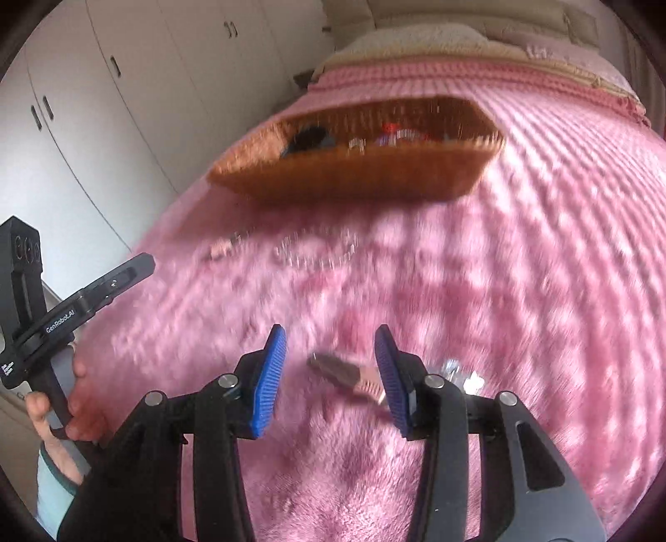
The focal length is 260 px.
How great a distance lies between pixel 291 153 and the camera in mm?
272

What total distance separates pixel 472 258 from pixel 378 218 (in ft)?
0.282

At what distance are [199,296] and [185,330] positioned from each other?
0.117ft

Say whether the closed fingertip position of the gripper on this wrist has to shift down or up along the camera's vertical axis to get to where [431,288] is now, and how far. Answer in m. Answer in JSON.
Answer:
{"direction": "up", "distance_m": 0.025}

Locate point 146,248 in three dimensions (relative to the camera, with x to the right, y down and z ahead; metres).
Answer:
(-0.289, -0.035, 0.323)

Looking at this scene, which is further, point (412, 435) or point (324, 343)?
point (324, 343)

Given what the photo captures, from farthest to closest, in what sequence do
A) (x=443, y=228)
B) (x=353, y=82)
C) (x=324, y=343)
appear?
(x=353, y=82), (x=443, y=228), (x=324, y=343)

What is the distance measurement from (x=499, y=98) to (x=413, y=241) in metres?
0.529

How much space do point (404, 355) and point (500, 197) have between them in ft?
0.603

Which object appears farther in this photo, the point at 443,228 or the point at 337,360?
the point at 443,228

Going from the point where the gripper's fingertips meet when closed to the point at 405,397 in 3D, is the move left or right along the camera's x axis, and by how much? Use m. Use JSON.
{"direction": "right", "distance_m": 0.022}

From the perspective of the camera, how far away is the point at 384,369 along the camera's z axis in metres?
0.095

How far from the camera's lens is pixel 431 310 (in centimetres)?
14.5

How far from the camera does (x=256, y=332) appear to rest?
169 mm

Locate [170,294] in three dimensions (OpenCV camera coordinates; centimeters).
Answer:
(-16.8, 2.4, 22.7)

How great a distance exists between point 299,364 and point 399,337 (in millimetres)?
61

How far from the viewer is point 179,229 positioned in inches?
12.62

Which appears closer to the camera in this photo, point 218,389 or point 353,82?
point 218,389

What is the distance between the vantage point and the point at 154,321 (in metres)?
0.208

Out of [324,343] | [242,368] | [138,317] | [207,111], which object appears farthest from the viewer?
[207,111]

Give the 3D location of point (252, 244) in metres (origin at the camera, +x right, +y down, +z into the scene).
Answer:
(-0.076, -0.026, 0.237)

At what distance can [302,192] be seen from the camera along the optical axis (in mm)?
232

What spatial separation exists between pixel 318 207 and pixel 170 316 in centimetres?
17.9

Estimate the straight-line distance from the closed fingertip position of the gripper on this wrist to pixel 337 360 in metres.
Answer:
0.019

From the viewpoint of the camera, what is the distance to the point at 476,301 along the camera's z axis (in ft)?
0.454

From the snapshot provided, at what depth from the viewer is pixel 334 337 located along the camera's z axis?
0.151 meters

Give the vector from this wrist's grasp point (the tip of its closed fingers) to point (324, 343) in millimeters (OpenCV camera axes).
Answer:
(-6, 7, 21)
